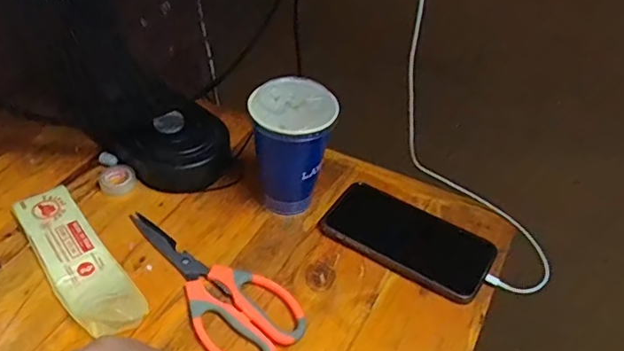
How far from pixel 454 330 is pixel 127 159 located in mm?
365

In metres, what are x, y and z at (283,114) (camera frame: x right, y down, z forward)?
(-0.025, -0.050, 0.450)

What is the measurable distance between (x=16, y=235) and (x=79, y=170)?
9.9 cm

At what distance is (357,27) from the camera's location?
0.565 meters

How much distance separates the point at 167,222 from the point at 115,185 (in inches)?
2.92

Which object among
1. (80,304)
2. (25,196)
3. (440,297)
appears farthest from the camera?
(25,196)

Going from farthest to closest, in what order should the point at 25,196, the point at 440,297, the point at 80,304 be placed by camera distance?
the point at 25,196, the point at 440,297, the point at 80,304

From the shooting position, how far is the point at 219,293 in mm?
455

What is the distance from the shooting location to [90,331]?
413mm

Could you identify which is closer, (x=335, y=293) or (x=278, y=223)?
(x=335, y=293)

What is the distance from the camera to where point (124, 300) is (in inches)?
16.80

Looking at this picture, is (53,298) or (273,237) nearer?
(53,298)

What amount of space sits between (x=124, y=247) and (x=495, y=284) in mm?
338

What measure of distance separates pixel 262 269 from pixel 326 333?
0.083m

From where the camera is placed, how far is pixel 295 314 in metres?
0.448

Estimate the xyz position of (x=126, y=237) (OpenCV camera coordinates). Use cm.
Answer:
(-17.7, 6.0, 50.0)

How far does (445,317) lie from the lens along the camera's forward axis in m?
0.463

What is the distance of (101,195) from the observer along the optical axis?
1.760ft

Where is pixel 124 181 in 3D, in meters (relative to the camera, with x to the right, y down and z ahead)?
(-0.195, 0.006, 0.547)

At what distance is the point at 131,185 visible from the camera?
21.58 inches

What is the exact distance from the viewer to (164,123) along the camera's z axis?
0.558m

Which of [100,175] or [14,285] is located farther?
[100,175]

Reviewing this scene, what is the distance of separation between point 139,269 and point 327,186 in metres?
0.220
